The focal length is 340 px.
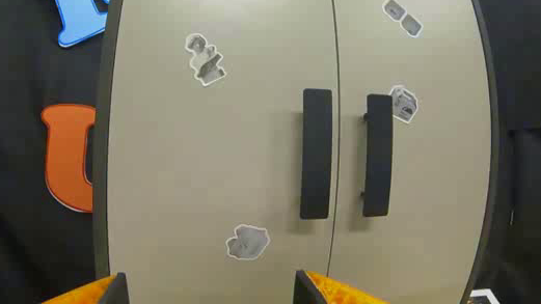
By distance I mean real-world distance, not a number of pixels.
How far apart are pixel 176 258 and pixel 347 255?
0.629 ft

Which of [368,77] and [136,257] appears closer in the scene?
[136,257]

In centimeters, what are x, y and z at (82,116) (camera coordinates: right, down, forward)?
(-42.6, -8.8, 65.6)

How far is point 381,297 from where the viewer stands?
372 mm

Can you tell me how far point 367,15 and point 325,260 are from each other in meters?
0.330

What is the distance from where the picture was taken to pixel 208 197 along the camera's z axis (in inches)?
12.81

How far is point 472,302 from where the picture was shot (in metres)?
0.613

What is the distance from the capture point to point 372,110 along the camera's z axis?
0.325m

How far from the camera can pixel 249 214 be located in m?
0.334

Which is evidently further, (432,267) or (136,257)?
(432,267)

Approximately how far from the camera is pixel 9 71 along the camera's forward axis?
1.909 ft

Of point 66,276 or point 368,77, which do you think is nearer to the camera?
point 368,77

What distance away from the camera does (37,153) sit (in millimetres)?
622

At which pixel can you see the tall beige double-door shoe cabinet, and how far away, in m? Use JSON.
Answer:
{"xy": [224, 99], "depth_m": 0.326}

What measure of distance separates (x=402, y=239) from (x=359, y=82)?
8.65 inches

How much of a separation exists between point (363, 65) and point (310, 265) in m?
0.262

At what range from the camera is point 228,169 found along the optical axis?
32.9cm

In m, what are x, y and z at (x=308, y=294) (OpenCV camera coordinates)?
(0.019, 0.072, 0.134)
